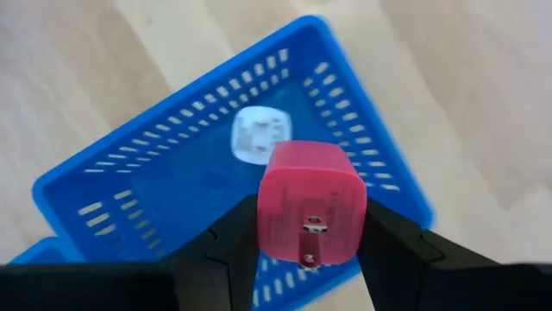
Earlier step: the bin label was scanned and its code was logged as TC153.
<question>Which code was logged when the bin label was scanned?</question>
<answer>The code logged from the bin label was TC153.</answer>
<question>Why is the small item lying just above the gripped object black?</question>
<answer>It isn't black; the small item lying there is white.</answer>
<question>Is the point at 66,92 farther from the camera than the small red plug block near 311,212, or is it the other way around?</question>
<answer>point at 66,92</answer>
<question>What's the distance from my viewpoint to the point at 436,163 in metres? Just the number.</question>
<answer>0.181</answer>
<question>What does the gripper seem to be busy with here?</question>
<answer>It seems to be moving a red block-like item into or out of a blue basket.</answer>
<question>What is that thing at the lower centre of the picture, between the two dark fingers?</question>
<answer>It is a glossy, pinkish-red block-like object with rounded corners and a small slot-like detail on its face.</answer>
